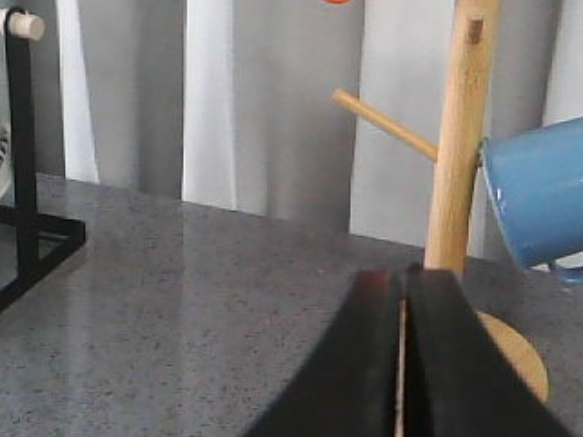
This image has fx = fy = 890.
Relative to the camera, is the spot at (266, 390) nearer than the spot at (128, 55)? Return JSON.
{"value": true}

how much behind the spot at (316, 410) is the spot at (491, 98)
In millimetres, please. Return JSON.
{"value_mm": 520}

What's the range from the camera to the spot at (15, 37) (millimetres)? Return JSON.
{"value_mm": 522}

Is the spot at (238, 345) or is the spot at (153, 193) the farther one from the camera? Return JSON.
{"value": "spot at (153, 193)"}

Judging from the image, how far is the spot at (266, 390) from the spot at (128, 55) (millimetres)? Return JSON.
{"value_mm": 313}

what's the real distance the spot at (238, 345) to the spot at (15, 37)
In millimetres, please. Return JSON.
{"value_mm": 218}

